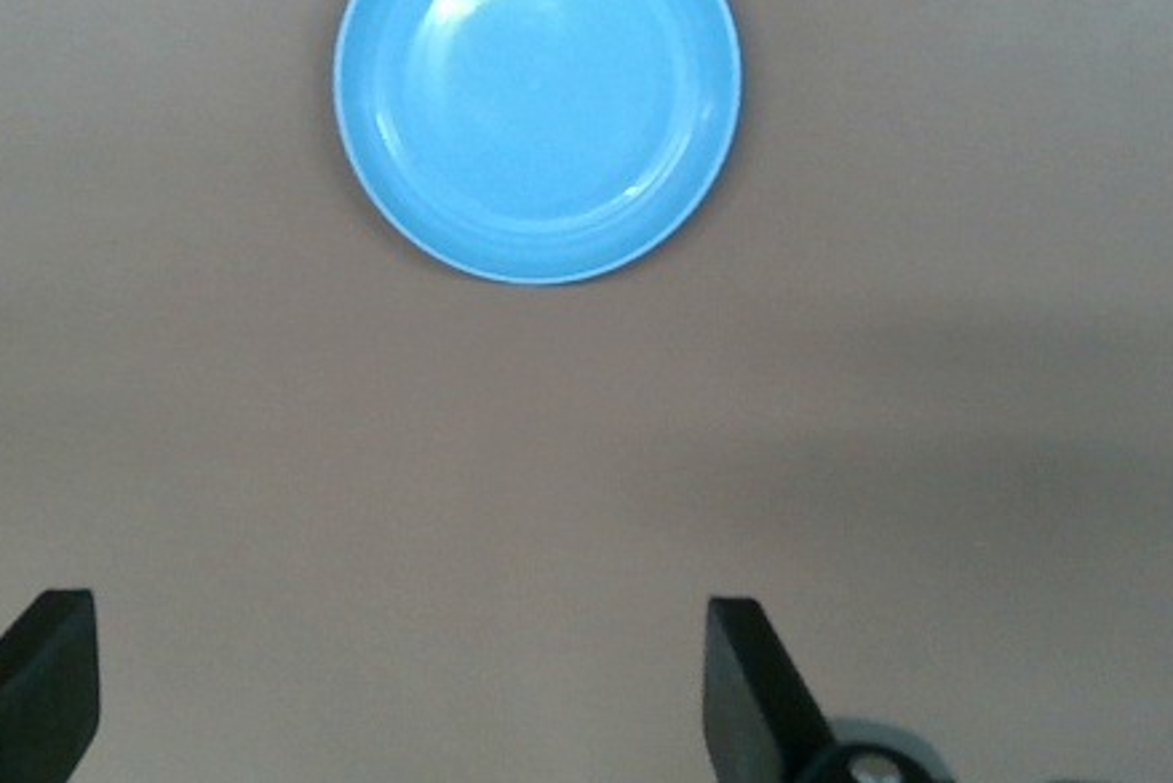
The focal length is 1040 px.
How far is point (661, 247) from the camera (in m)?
0.535
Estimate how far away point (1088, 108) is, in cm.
50.8
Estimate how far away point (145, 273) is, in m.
0.562
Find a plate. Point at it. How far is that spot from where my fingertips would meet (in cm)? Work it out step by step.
Where the fingertips would meet: pixel (411, 618), depth ≈ 16.4 cm
Plate: pixel (535, 78), depth ≈ 51.8 cm
Forward = object depth - fingertip depth = 51.8 - 16.4 = 35.4 cm
Right of the fingertips ≈ 3.9 cm
Down from the fingertips ≈ -14.1 cm
Total distance = √(forward² + right² + down²) = √(35.4² + 3.9² + (-14.1)²) = 38.3 cm
